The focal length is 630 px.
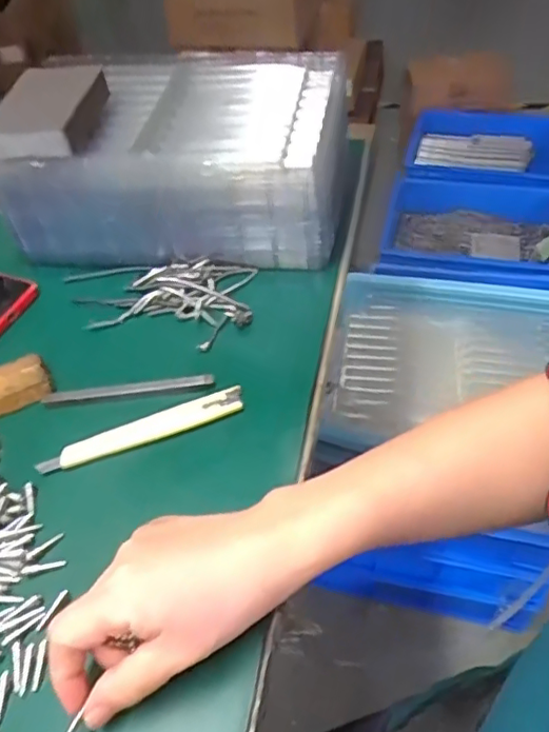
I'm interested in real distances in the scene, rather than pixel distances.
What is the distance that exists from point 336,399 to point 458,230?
868mm

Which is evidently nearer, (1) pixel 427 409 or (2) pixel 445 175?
(1) pixel 427 409

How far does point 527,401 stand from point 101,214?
35.0 cm

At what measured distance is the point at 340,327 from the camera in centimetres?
82.3

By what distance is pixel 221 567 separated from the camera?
0.975 feet

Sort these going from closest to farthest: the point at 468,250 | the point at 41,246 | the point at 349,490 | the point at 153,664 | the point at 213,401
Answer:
the point at 153,664 → the point at 349,490 → the point at 213,401 → the point at 41,246 → the point at 468,250

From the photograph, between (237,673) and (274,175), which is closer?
(237,673)

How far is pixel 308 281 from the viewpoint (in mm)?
519

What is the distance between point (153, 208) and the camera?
0.493m

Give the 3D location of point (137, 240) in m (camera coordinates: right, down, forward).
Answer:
(-0.114, -0.104, 0.519)

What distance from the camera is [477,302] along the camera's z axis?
2.768 ft

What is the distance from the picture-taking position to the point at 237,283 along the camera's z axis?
51.3cm

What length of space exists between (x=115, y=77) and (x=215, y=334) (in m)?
0.259

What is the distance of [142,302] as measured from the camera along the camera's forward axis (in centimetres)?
50.4

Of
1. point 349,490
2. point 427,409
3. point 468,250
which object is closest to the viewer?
point 349,490

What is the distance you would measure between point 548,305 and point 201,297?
1.710 ft

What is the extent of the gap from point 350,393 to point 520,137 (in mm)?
1176

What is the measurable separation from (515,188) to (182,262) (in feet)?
3.841

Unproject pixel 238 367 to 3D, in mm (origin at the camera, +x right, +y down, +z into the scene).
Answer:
(-26, 1, 462)

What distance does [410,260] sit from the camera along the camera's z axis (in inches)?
52.48

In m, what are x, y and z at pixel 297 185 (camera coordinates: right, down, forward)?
(0.017, -0.130, 0.454)

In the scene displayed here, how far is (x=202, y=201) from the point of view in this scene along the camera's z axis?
18.94 inches
